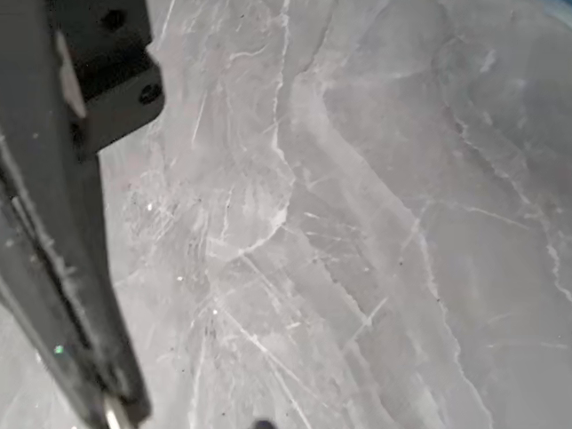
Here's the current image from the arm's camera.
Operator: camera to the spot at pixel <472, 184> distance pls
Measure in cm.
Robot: 51.1
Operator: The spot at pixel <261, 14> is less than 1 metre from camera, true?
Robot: Yes.
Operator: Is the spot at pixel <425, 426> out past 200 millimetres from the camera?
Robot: Yes.
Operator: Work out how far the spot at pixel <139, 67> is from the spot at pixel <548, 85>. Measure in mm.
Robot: 473
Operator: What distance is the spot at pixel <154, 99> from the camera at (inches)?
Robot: 6.5
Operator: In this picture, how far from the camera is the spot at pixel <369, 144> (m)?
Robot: 0.534
